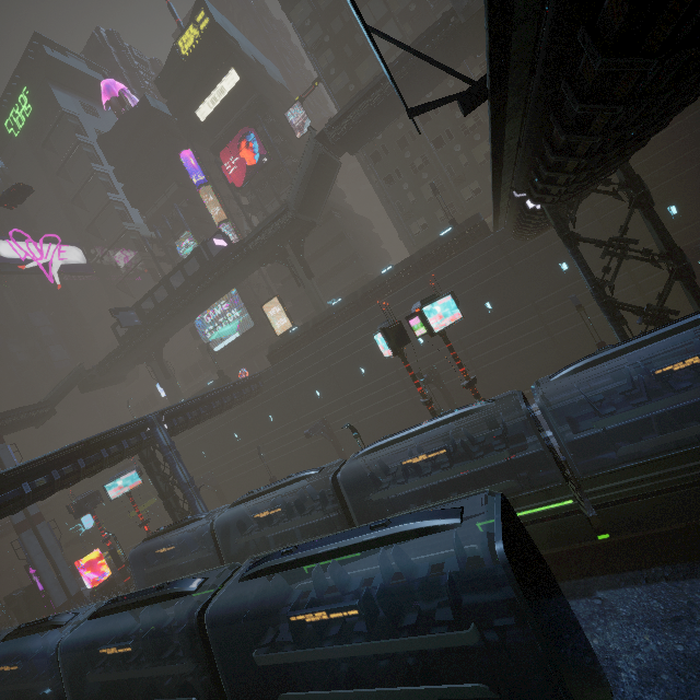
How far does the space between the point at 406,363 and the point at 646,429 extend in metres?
9.84

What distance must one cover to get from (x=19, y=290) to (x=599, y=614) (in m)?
104

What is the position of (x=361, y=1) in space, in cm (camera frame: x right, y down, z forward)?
(118, -3564, 3581)

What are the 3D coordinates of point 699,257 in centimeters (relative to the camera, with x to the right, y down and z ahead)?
(2037, -539, 2041)

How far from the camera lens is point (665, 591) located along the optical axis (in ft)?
32.0

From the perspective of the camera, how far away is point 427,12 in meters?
35.1

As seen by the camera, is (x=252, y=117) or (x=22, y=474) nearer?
(x=22, y=474)

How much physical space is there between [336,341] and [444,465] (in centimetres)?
2093

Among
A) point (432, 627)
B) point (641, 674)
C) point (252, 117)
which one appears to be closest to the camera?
point (432, 627)

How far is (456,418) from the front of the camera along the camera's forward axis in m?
13.1

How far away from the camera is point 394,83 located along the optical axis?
21.6 ft

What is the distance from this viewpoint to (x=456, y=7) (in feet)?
81.0

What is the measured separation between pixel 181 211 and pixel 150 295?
15.4 metres

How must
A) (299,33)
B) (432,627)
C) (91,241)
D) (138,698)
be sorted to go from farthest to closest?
(91,241), (299,33), (138,698), (432,627)

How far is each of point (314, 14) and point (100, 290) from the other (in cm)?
5798

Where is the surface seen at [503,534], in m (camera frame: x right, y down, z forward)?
(2.72, 3.26, 6.20)

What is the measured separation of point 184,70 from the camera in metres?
46.4

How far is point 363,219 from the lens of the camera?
53.4m

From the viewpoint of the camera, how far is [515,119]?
8.91 meters

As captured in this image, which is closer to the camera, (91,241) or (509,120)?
(509,120)

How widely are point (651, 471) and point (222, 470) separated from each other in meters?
41.0

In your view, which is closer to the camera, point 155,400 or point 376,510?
point 376,510

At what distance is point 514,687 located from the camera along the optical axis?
697 centimetres
